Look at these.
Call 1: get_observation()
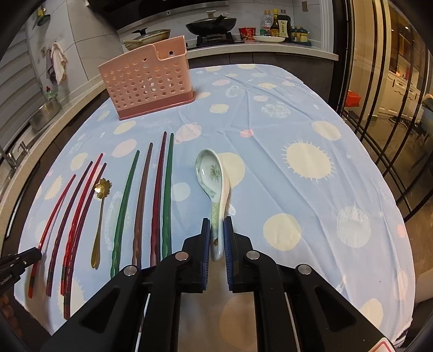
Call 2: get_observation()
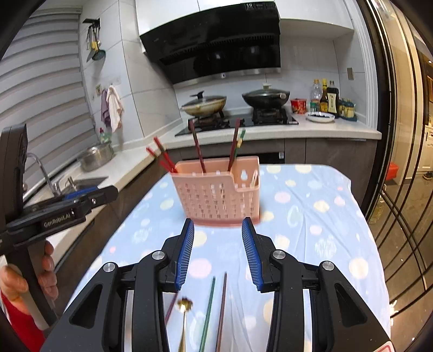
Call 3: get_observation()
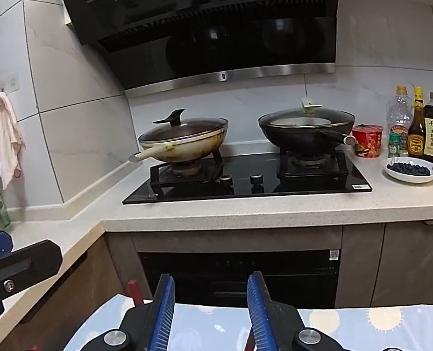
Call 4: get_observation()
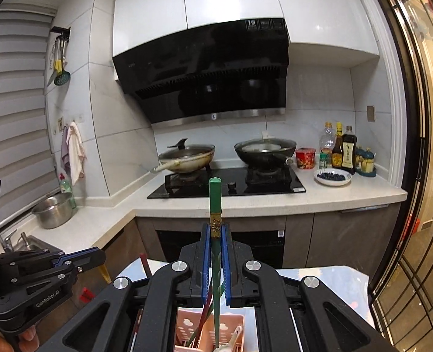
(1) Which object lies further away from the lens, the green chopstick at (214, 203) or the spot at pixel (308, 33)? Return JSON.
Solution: {"value": "spot at pixel (308, 33)"}
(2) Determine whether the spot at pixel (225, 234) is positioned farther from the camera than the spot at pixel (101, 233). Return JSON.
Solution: {"value": false}
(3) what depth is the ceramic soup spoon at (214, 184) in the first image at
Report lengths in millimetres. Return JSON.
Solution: {"value_mm": 165}
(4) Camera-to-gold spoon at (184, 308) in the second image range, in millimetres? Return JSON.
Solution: {"value_mm": 229}
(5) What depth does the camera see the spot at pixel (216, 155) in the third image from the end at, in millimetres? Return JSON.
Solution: {"value_mm": 940}
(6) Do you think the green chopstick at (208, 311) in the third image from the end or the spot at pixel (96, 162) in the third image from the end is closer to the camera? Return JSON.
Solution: {"value": "green chopstick at (208, 311) in the third image from the end"}
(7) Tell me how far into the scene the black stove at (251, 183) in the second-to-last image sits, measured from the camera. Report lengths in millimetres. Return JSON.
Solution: {"value_mm": 853}
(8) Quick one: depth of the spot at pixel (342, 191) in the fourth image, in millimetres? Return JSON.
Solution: {"value_mm": 696}
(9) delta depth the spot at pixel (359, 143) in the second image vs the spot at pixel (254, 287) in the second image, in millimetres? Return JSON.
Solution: {"value_mm": 431}
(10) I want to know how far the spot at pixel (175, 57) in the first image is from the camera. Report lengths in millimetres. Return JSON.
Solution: {"value_mm": 238}
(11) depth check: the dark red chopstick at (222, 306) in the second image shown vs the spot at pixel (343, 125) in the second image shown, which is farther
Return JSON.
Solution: {"value": "spot at pixel (343, 125) in the second image shown"}
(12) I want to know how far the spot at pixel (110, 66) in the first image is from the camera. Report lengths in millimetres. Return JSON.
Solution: {"value_mm": 221}
